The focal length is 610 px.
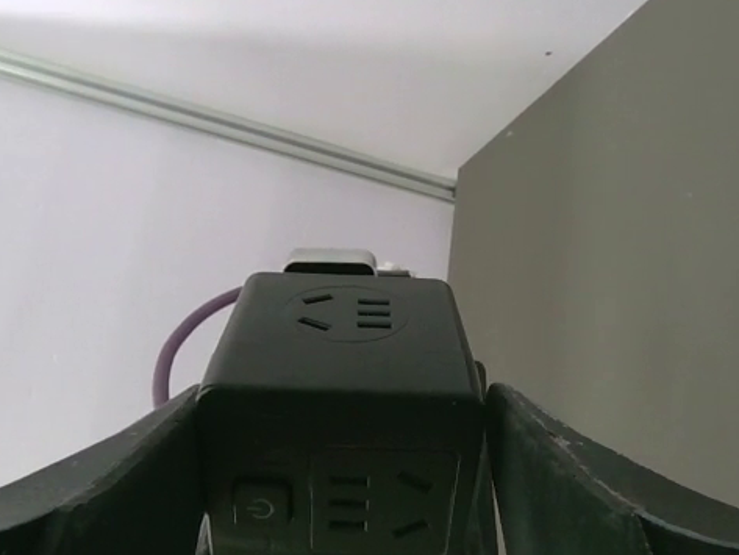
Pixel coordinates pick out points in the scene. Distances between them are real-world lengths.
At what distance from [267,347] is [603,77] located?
0.633m

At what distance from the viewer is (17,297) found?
78.9 cm

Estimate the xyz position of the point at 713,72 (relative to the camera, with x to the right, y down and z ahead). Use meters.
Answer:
(0.284, -0.169, 0.512)

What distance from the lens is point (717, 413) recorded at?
425mm

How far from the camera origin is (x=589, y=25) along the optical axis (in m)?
0.660

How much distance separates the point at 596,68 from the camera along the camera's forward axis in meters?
0.679

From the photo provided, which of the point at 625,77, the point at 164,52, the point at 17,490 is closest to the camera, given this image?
the point at 17,490

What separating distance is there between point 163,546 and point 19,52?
91.2 centimetres

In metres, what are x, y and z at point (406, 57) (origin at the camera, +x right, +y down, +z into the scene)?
(0.045, -0.263, 0.746)

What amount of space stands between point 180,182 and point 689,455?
732mm

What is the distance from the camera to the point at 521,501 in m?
0.110

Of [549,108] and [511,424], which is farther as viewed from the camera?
[549,108]

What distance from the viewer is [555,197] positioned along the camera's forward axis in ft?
2.282

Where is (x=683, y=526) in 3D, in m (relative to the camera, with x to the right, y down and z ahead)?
(0.035, 0.028, 0.066)

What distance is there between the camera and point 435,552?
0.132 m

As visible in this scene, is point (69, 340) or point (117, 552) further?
point (69, 340)

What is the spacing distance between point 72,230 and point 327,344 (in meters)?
0.804

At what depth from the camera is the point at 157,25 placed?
74.5 cm

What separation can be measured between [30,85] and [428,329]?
2.972ft

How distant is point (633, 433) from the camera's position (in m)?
0.496

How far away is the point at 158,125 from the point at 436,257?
46.8 cm

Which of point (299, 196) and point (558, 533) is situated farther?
point (299, 196)

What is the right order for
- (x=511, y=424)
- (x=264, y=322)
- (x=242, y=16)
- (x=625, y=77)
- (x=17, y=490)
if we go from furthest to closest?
(x=242, y=16)
(x=625, y=77)
(x=264, y=322)
(x=511, y=424)
(x=17, y=490)
